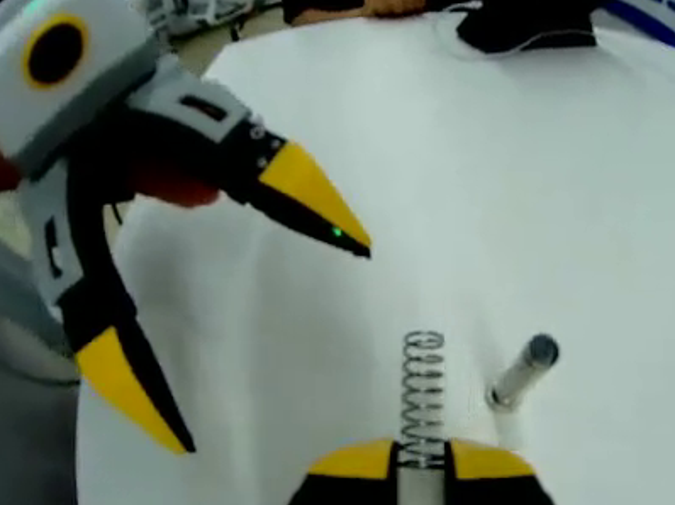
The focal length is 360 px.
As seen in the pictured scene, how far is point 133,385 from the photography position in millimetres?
95

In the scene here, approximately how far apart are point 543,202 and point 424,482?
17.8cm

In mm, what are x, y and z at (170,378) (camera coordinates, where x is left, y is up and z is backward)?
(95, -65, -174)

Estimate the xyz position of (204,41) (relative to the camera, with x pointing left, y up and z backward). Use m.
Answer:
(1.615, 2.303, -3.297)

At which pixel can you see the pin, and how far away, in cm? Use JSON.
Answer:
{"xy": [519, 373], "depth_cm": 10.3}

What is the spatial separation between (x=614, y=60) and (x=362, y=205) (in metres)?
0.453

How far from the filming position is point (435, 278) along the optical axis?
18.0cm

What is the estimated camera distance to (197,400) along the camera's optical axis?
16.4 cm

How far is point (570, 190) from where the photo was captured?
0.201 metres

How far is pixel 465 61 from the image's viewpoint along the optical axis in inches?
13.26

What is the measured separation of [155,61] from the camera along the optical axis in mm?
129

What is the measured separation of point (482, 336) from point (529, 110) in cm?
22.1

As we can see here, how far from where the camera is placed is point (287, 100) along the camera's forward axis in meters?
0.327

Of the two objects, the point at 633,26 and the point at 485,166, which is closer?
the point at 485,166

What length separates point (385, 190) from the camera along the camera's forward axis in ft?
0.740

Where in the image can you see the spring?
(423, 387)

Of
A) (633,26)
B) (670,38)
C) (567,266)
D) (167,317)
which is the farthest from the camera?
(633,26)

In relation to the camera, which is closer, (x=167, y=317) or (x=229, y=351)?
(x=229, y=351)

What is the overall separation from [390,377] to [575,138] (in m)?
0.240
